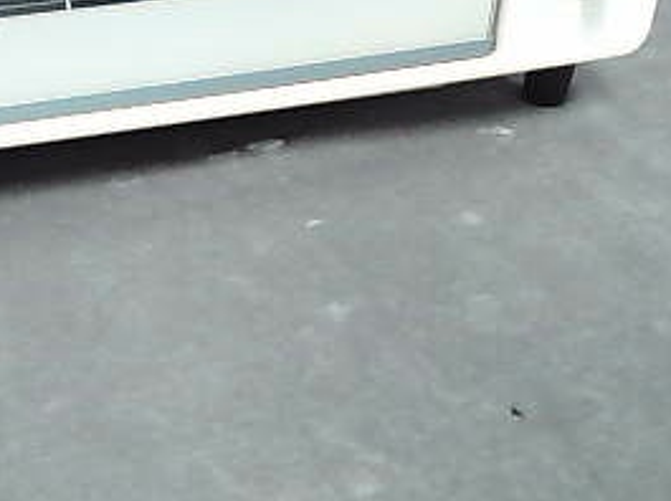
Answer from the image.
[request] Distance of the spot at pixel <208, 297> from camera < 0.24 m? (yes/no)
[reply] no
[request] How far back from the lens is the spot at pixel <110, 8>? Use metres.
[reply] 0.382
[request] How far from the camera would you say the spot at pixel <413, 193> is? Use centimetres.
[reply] 42.5
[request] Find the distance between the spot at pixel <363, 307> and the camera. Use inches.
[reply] 14.3
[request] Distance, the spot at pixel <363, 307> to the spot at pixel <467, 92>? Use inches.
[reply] 6.5
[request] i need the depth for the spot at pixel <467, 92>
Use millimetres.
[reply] 498
